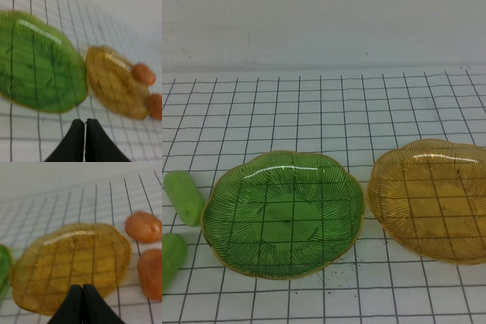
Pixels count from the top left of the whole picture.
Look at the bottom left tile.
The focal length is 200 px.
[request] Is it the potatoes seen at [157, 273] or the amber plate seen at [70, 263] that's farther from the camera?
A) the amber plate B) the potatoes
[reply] A) the amber plate
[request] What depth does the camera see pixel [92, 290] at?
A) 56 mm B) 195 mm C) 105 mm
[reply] C) 105 mm
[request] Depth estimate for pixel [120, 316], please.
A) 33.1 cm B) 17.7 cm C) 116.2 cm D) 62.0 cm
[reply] A) 33.1 cm
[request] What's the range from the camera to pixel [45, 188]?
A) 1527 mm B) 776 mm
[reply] B) 776 mm
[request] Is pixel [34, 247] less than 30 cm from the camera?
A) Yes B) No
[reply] B) No
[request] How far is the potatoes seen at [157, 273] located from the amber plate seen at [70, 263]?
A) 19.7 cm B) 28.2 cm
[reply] A) 19.7 cm
